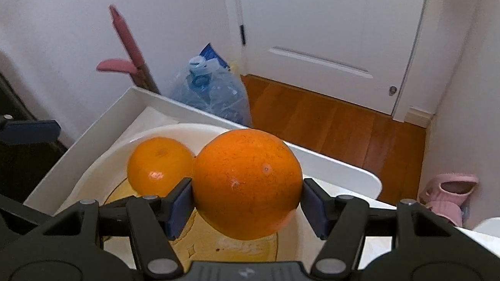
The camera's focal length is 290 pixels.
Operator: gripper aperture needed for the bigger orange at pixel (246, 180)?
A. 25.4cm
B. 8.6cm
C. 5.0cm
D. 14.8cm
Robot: C
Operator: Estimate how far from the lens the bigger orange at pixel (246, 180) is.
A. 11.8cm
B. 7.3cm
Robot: A
